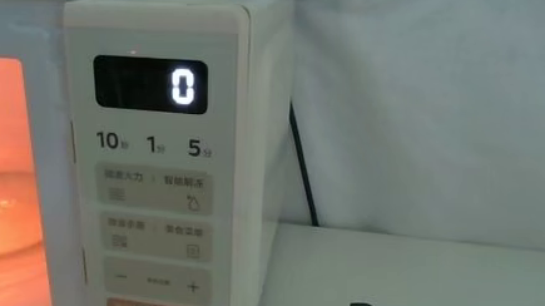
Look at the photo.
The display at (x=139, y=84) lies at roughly 21.8 cm from the camera.
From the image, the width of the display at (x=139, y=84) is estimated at 2.3 cm.
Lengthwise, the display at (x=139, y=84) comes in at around 5.2 cm.
